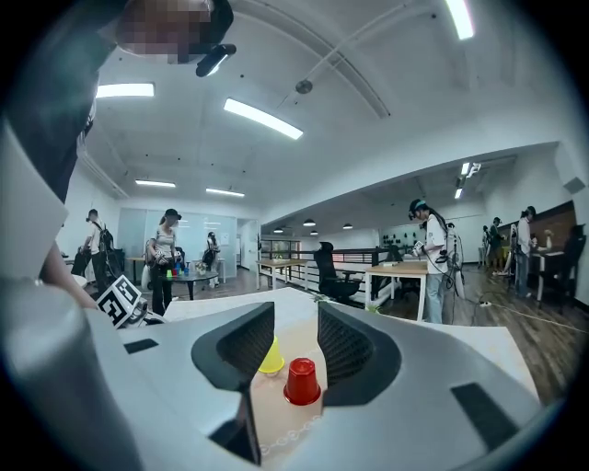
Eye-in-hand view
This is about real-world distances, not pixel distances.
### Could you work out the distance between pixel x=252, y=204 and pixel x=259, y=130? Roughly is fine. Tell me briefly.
Estimated: 11 feet.

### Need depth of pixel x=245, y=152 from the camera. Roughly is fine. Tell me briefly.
Maybe 11 feet.

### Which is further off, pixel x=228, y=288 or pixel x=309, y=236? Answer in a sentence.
Pixel x=309, y=236 lies farther out.

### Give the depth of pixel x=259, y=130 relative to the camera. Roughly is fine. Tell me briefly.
Estimated at 9 feet.

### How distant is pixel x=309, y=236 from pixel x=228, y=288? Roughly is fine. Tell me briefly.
Roughly 12 feet.

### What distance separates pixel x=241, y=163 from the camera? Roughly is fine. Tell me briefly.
Roughly 13 feet.

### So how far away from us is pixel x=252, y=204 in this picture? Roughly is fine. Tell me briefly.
About 18 feet from the camera.

